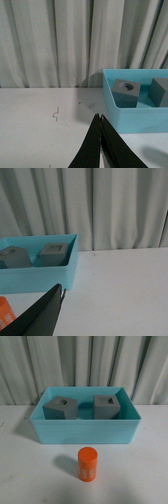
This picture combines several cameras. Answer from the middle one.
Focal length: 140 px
depth of the orange cylinder @ (1,313)
(Unit: centimeters) No need to be exact. -> 31 centimeters.
Vertical misalignment, gripper frame, to the orange cylinder @ (1,313): how much and which way in centimeters? No need to be exact. -> 20 centimeters down.
lateral delta fingertips to the orange cylinder @ (1,313)
(Unit: centimeters) No need to be exact. -> 23 centimeters to the left.
